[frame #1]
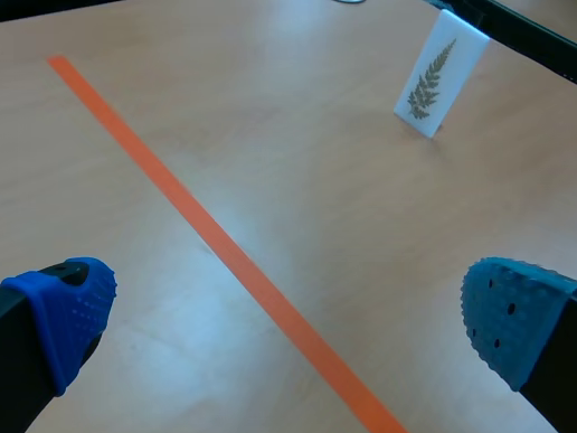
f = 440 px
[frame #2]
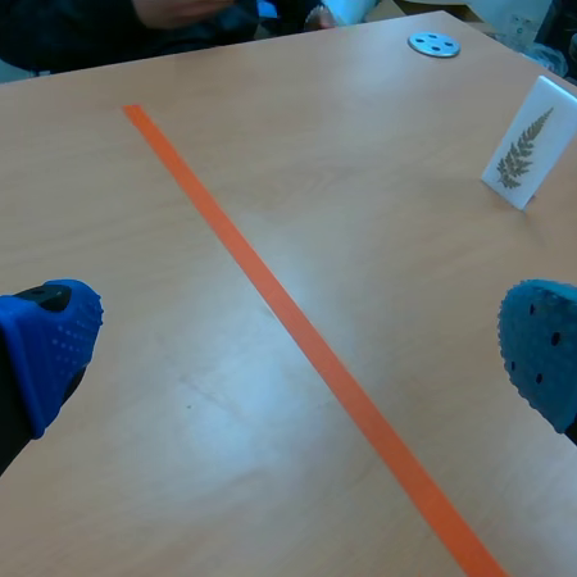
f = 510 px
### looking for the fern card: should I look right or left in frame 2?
right

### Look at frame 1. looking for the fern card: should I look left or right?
right

